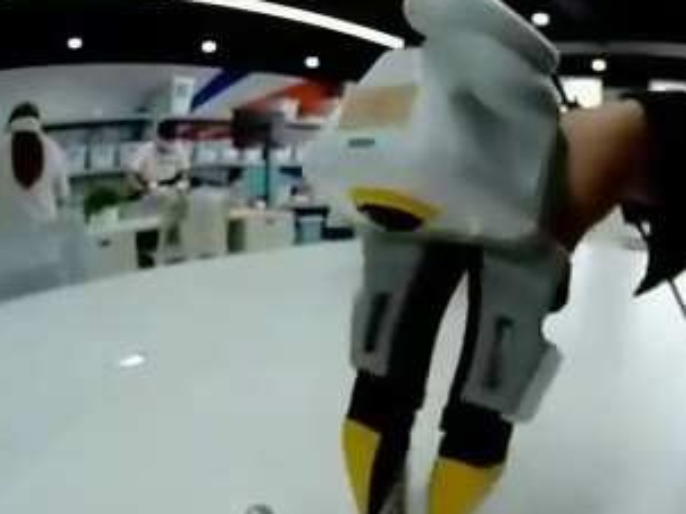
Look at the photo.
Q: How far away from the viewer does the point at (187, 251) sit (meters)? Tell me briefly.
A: The distance from the camera to the point at (187, 251) is 2.778 meters.
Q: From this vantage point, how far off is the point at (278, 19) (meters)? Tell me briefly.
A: The point at (278, 19) is at a depth of 4.514 meters.
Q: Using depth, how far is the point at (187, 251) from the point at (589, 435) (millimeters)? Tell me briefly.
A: The distance separating the point at (187, 251) and the point at (589, 435) is roughly 2706 millimeters.
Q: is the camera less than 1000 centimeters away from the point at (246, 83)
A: Yes.
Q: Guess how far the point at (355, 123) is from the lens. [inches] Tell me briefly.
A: The range from the camera to the point at (355, 123) is 5.5 inches.
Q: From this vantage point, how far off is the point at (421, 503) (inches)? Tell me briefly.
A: Seen from the camera, the point at (421, 503) lies at a depth of 10.1 inches.
